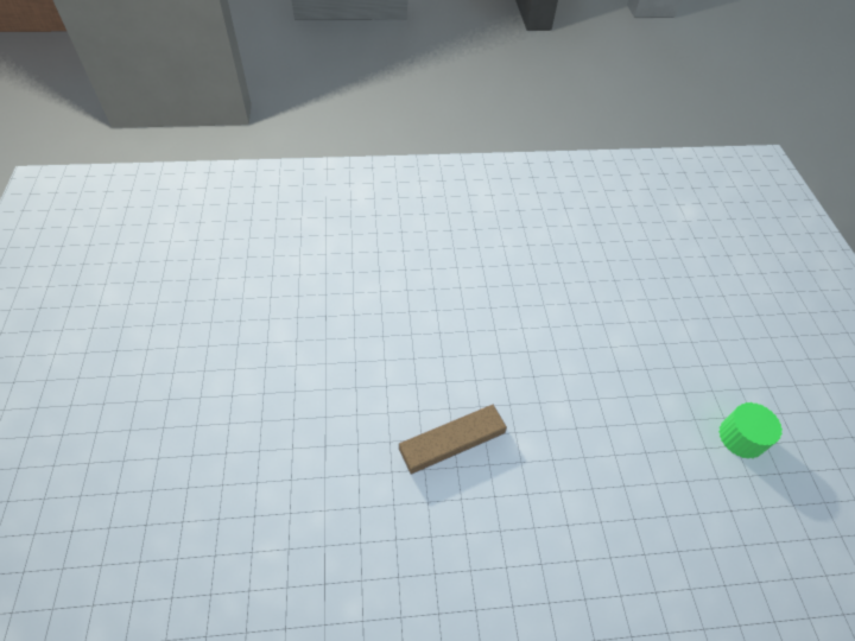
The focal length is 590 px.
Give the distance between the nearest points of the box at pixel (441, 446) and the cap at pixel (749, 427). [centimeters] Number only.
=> 15.9
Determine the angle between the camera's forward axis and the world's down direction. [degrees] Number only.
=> 36
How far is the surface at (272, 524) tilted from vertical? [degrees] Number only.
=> 90
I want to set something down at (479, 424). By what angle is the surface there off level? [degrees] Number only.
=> 0
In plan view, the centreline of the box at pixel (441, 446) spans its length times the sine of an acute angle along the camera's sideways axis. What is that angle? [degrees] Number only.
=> 61
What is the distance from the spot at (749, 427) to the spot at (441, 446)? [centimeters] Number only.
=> 21.7
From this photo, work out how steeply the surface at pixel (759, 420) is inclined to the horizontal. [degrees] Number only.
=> 0
